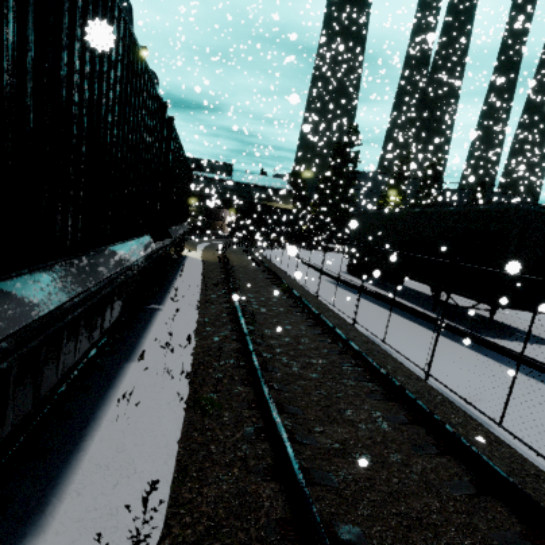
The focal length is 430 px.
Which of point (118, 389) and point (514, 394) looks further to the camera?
point (514, 394)

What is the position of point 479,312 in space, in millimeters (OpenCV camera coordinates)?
(8352, 1722, 17926)

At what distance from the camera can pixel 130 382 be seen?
5.21 metres

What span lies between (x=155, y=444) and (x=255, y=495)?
1.22 metres

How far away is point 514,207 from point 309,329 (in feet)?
22.6

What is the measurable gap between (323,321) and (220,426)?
6.11 metres

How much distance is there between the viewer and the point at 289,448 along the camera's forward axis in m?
3.86

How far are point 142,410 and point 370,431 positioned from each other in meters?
2.70

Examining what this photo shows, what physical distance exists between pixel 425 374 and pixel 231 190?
6144 cm

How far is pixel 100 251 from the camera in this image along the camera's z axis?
442 centimetres

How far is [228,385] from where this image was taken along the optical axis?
227 inches

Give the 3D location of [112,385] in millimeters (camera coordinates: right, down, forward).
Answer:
(-1952, 1383, 5027)

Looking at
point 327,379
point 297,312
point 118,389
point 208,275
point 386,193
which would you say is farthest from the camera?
point 386,193

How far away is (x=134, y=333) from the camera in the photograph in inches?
286

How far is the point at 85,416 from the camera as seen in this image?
4134 millimetres

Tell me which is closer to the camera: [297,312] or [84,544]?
[84,544]

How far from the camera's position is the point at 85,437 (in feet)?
12.3

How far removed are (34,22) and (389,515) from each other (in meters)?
4.32

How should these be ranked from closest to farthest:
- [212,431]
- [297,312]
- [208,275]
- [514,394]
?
1. [212,431]
2. [514,394]
3. [297,312]
4. [208,275]

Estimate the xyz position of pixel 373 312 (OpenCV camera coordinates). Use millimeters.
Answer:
(3833, 1616, 16763)

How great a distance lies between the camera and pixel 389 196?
7215cm

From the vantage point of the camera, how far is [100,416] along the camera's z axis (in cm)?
422
